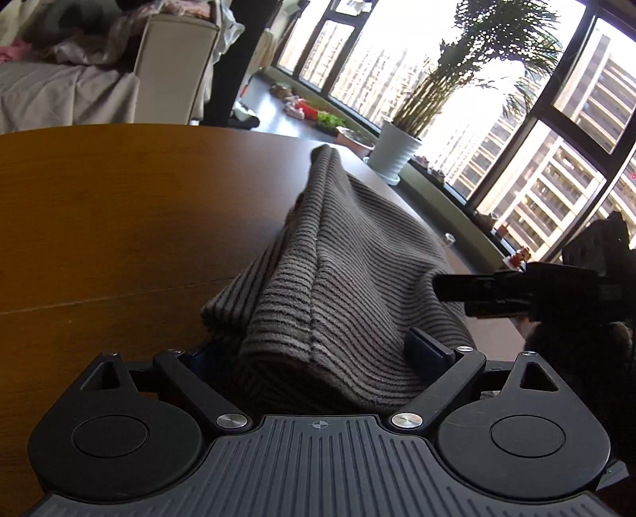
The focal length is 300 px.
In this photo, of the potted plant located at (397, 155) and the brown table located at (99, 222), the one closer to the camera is the brown table.
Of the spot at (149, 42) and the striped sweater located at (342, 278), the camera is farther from the spot at (149, 42).
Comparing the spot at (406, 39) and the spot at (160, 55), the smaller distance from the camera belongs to the spot at (160, 55).
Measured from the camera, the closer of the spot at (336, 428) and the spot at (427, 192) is the spot at (336, 428).
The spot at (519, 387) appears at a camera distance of 62mm.
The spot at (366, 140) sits 2377mm from the camera.
